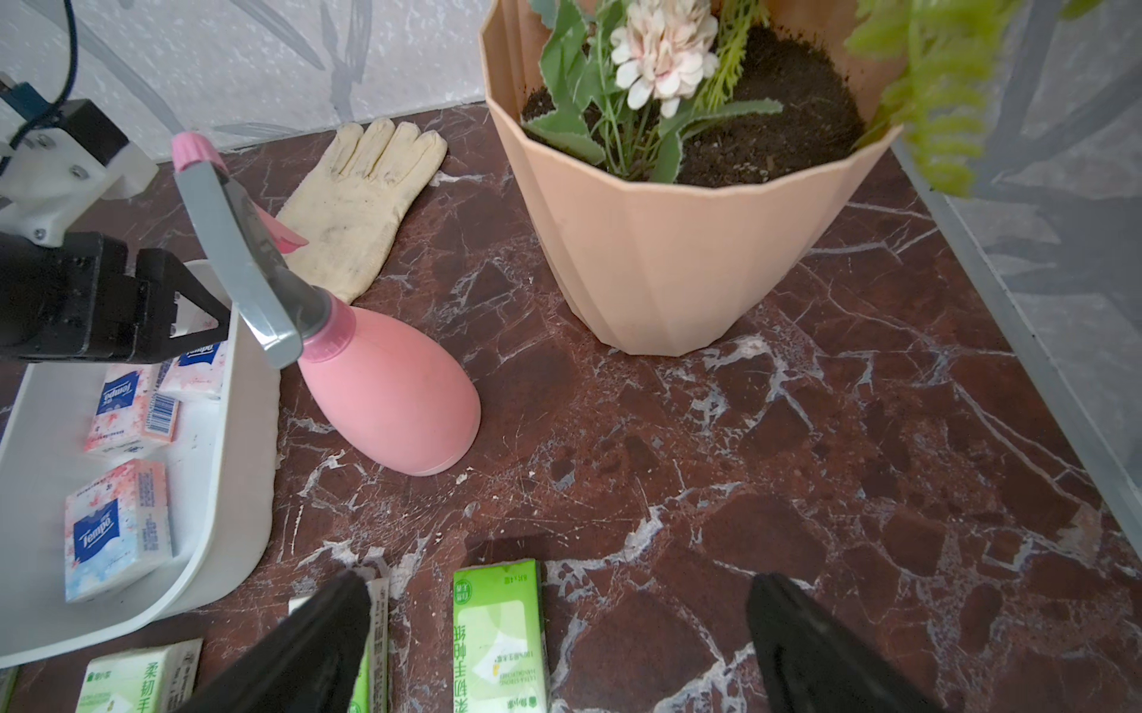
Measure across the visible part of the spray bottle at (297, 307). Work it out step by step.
Physical size ~ 19.5 cm
Opposite edges: (188, 211), (463, 454)
Apparent size = sqrt((463 - 188)**2 + (454 - 211)**2) = 367 px
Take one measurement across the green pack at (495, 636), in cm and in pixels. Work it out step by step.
Physical size ~ 5.2 cm
Opposite edges: (454, 637), (542, 636)
Apparent size = sqrt((542 - 454)**2 + (637 - 636)**2) = 88 px
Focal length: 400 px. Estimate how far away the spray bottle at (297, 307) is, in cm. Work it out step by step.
Depth = focal length * physical size / apparent size = 400 * 19.5 / 367 = 21.3 cm
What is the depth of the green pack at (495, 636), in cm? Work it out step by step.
Depth = focal length * physical size / apparent size = 400 * 5.2 / 88 = 23.6 cm
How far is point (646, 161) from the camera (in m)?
0.211
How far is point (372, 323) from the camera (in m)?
0.210
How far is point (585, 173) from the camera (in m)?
0.151
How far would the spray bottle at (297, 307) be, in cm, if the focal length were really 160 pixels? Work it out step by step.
Depth = focal length * physical size / apparent size = 160 * 19.5 / 367 = 8.5 cm
